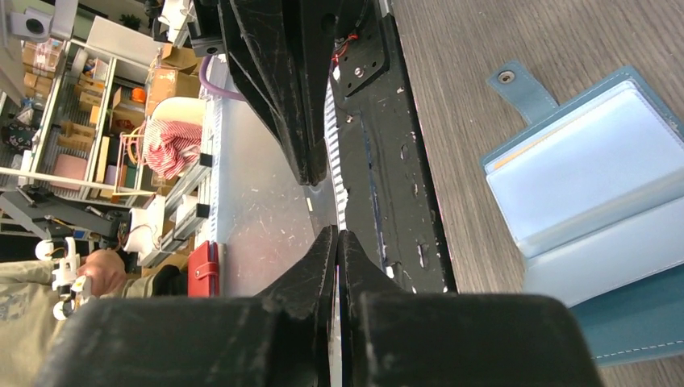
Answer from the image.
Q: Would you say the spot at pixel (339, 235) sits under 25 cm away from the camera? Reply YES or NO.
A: YES
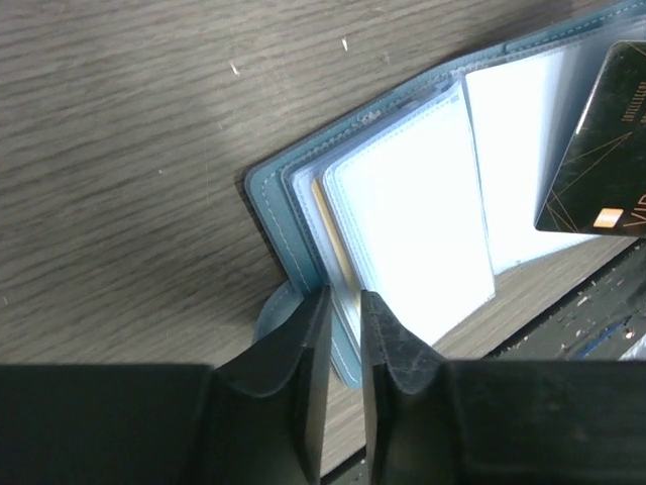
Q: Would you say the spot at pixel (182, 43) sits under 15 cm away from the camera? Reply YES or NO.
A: YES
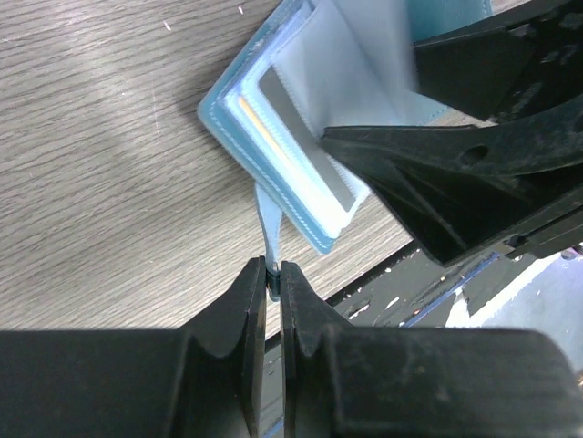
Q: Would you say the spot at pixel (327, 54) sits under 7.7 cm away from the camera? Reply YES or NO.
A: NO
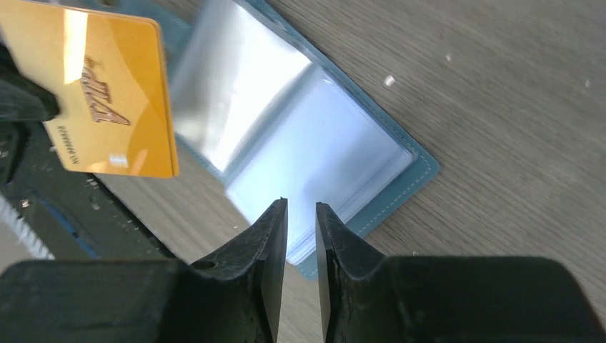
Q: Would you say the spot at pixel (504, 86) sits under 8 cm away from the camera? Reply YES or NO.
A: NO
